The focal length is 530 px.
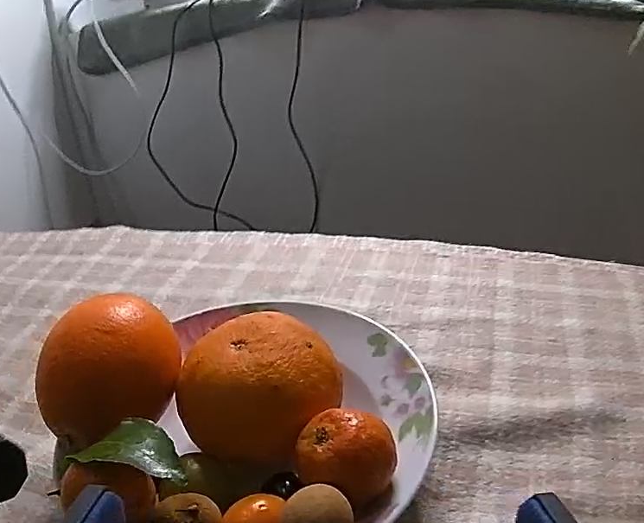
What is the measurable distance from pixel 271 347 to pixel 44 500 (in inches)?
5.79

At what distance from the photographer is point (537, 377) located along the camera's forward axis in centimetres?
28.0

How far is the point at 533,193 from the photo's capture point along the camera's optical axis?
64.9cm

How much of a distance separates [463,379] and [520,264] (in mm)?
136

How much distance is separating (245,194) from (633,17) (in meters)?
0.565

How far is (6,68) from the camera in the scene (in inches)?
24.36

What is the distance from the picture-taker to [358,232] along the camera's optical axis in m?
0.748

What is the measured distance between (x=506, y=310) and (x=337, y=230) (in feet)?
1.441

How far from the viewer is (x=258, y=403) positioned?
206 millimetres

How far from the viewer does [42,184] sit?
0.719 meters

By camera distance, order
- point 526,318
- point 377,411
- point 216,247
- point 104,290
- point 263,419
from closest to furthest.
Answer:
point 263,419 → point 377,411 → point 526,318 → point 104,290 → point 216,247

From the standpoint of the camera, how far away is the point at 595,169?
609mm

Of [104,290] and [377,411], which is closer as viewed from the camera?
[377,411]

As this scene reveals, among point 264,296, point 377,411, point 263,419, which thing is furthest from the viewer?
point 264,296

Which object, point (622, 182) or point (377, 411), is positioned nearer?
point (377, 411)

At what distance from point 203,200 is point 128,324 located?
1.844 ft

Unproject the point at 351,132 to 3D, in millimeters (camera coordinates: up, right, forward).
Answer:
(167, 37, 674)

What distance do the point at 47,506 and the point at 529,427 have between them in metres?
0.250

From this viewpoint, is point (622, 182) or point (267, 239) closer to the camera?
point (267, 239)

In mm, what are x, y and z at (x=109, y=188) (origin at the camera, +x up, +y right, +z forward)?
(126, -337, 806)

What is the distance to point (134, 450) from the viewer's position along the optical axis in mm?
178

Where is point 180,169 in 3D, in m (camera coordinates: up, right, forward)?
(0.135, -0.201, 0.741)

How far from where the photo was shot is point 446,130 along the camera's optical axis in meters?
0.642
